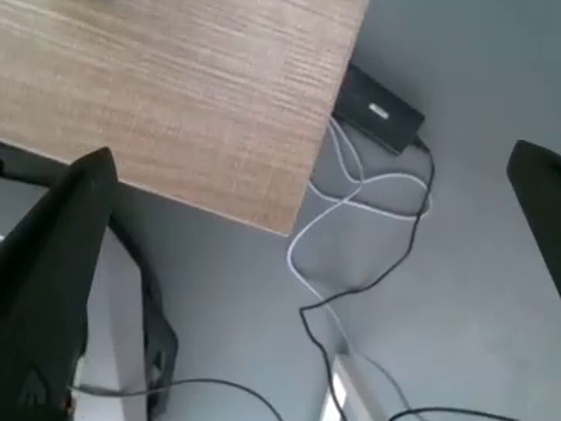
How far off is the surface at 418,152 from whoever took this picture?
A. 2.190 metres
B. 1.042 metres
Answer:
B
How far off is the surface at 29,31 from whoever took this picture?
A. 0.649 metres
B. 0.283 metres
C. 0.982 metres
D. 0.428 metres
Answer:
B
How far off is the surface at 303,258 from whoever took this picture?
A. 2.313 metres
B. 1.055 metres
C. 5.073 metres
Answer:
B
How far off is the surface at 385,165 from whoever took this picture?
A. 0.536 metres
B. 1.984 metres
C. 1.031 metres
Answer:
C
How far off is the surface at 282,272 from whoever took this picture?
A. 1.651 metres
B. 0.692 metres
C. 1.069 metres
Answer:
C
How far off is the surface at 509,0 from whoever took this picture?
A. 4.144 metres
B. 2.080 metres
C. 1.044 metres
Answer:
C
